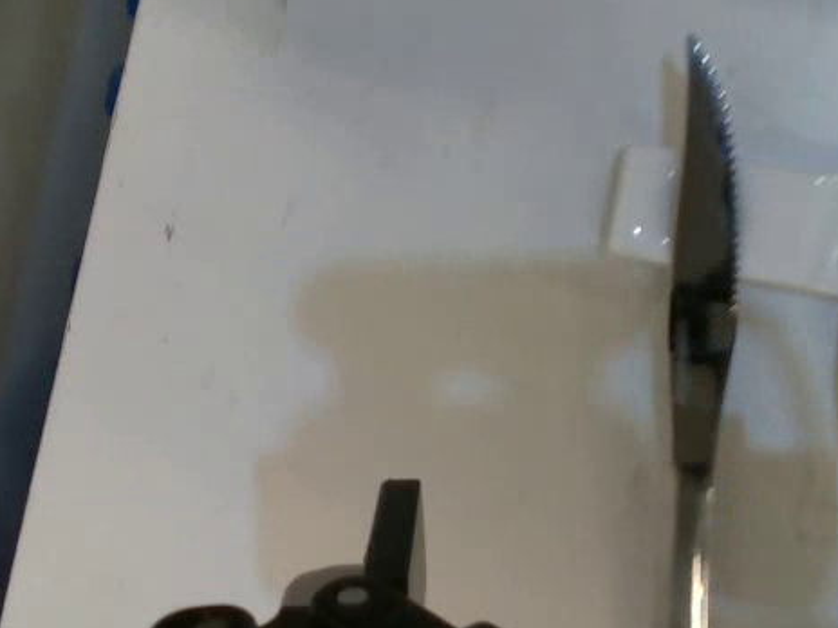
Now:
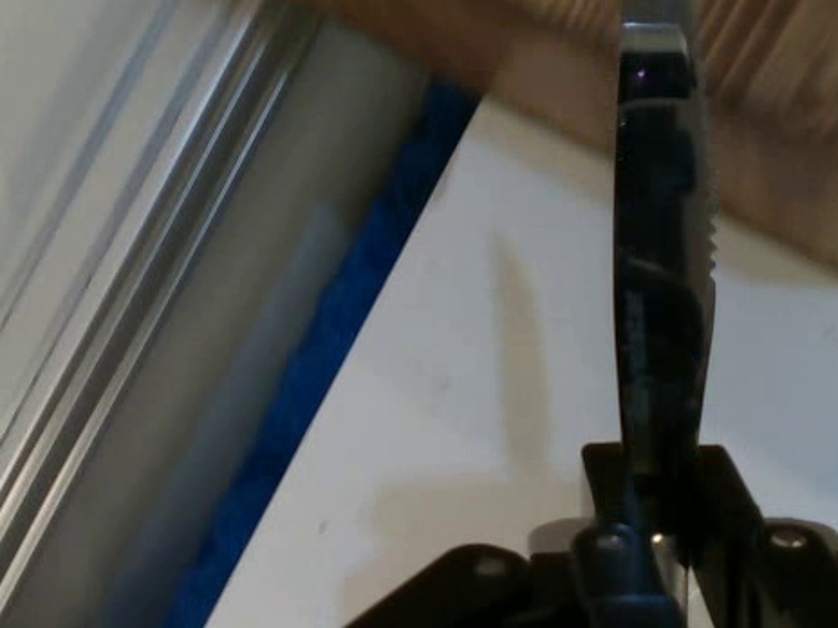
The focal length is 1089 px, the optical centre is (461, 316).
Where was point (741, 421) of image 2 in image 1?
out of view
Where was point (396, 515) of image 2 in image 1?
[266, 195]
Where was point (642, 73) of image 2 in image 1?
moved
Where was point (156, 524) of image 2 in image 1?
[22, 316]
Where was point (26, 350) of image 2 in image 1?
out of view
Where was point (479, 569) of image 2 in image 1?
on the gripper
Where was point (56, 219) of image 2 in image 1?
out of view
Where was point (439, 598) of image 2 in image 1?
on the gripper
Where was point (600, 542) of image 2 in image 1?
on the gripper
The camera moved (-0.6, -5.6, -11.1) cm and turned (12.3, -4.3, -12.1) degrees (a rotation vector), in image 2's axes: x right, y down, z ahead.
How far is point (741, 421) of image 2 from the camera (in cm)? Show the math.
In image 1: out of view, so can't triangulate
Depth by eye: about 41.7 cm
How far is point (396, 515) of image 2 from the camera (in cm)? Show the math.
In image 1: (266, 195)
Lens distortion: small
With the camera's turn undone = (266, 195) rotated by (-12.3, 4.3, 12.1) degrees = (354, 399)
Shift in y = 399 - 515 = -116 px
Pixels from centre = 399 - 316 = 83 px
Depth = (focal length * move down - pixels from centre * move ahead) / shift = (1089 * (-5.6) - 83 * (-11.1)) / (-116) = (-6098.4 - (-921.3)) / (-116) = -5177.1 / (-116) = 44.6 cm
